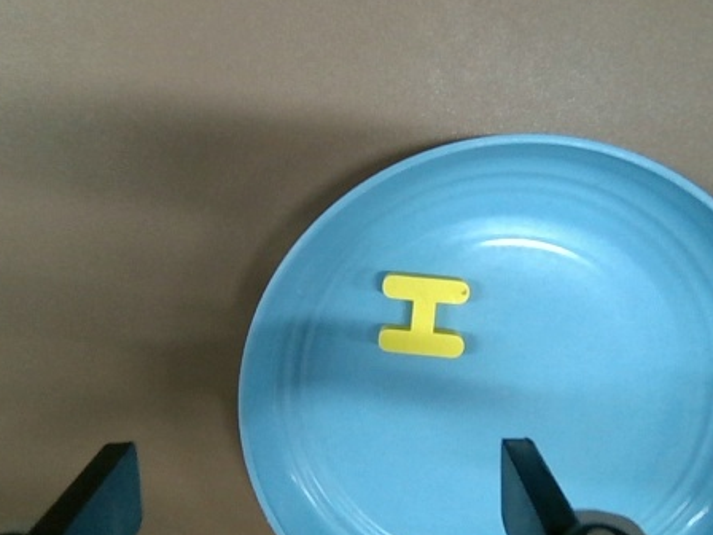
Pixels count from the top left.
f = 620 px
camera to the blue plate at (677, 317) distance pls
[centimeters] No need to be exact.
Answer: Around 23cm.
